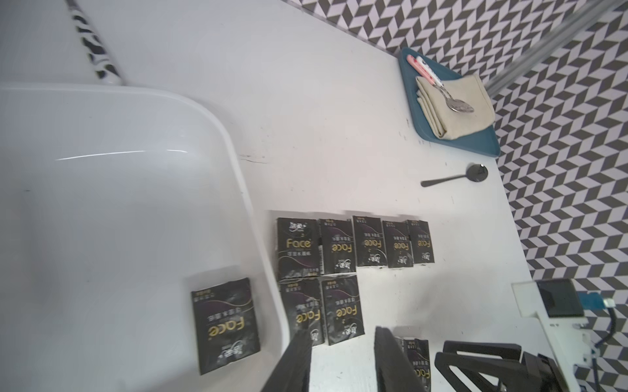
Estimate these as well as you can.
From where the picture was taken, the surface at (344, 78) is about 40.3 centimeters away.
The surface at (429, 324) lies at roughly 33.2 centimeters from the camera.
From the lens, the surface at (192, 170) is about 23.3 centimeters away.
